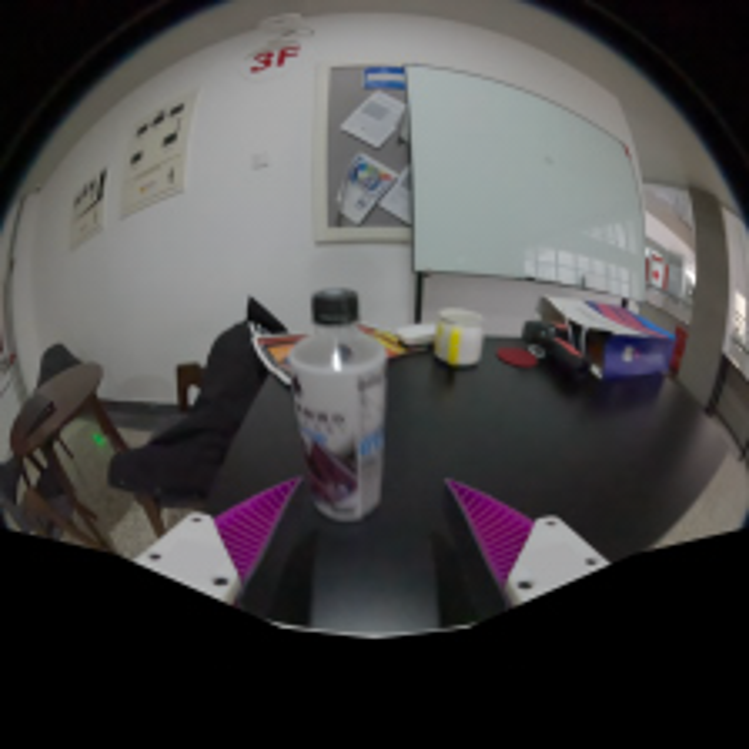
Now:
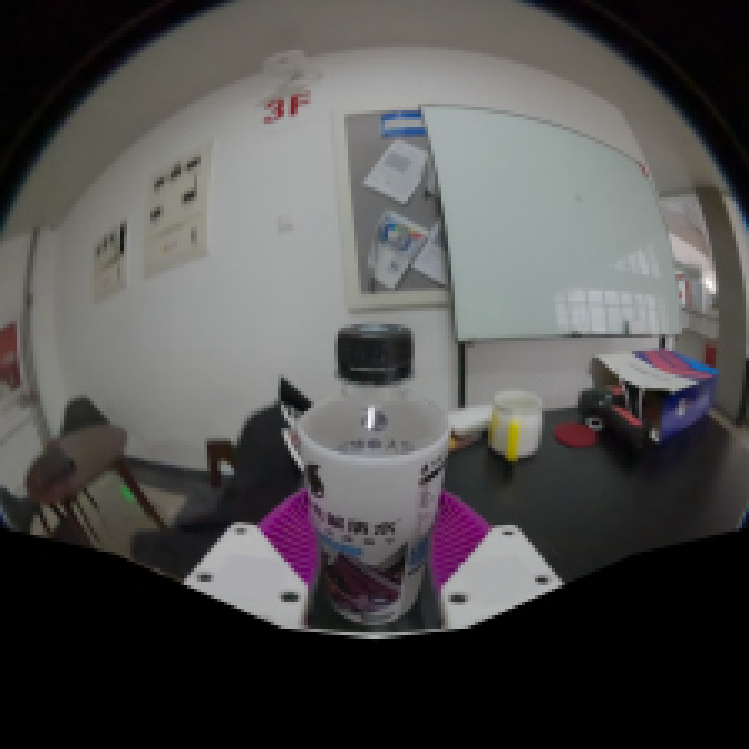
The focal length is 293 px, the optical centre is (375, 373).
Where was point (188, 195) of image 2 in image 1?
[169, 138]
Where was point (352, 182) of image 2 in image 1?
[329, 126]
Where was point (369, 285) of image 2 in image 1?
[336, 220]
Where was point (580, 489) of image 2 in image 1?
[515, 396]
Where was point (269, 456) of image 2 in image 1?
[237, 367]
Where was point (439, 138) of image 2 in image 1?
[418, 96]
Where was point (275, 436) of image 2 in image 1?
[245, 346]
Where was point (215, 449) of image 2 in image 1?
[185, 373]
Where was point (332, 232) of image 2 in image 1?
[305, 170]
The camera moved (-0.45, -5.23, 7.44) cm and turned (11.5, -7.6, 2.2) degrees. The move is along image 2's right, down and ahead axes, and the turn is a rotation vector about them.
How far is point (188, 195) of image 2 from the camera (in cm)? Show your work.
Match in image 1: (169, 138)
Lens distortion: too large to triangulate
Depth by eye ≈ 112.5 cm
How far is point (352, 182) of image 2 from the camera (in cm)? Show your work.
Match in image 1: (329, 126)
Lens distortion: too large to triangulate
Depth by eye ≈ 108.4 cm
